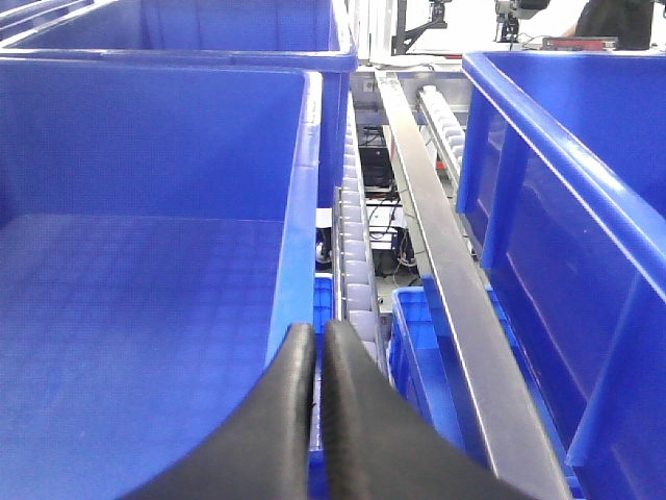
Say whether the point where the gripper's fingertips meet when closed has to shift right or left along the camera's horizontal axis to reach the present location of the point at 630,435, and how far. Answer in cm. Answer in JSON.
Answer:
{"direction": "right", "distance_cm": 14.7}

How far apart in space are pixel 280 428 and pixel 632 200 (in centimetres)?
22.6

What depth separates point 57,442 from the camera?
30.6 centimetres

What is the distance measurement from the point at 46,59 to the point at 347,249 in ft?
1.074

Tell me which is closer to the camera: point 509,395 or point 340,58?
point 509,395

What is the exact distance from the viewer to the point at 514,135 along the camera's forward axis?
37.5 centimetres

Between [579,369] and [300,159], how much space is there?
8.06 inches

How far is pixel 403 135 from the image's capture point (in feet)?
2.212

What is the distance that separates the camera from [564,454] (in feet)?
1.006

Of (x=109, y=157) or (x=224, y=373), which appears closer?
(x=224, y=373)

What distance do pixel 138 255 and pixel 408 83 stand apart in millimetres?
690

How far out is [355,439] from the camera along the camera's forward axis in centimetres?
7.2

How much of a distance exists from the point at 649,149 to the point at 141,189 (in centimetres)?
50.6

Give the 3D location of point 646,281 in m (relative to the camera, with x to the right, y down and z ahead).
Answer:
(0.139, 0.023, 0.222)

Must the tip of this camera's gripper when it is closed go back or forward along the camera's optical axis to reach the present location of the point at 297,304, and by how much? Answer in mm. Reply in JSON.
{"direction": "forward", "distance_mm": 85}

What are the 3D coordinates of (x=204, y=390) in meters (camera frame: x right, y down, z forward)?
(-0.078, 0.108, 0.343)

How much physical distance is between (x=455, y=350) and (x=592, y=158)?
14.1 centimetres

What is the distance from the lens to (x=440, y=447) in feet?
0.233

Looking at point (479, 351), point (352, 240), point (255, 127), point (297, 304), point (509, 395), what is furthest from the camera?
point (352, 240)

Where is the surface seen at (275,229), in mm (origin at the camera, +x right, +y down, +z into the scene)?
(-46, 2, 511)

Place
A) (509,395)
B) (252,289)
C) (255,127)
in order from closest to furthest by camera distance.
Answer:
1. (509,395)
2. (252,289)
3. (255,127)

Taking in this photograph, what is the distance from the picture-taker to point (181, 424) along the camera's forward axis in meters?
0.319

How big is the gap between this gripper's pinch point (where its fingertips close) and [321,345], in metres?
0.005

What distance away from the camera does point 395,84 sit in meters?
0.942

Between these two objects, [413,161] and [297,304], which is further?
[413,161]

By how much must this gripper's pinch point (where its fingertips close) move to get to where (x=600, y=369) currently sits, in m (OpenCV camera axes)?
(0.137, 0.040, 0.134)

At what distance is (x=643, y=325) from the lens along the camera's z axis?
0.757 feet
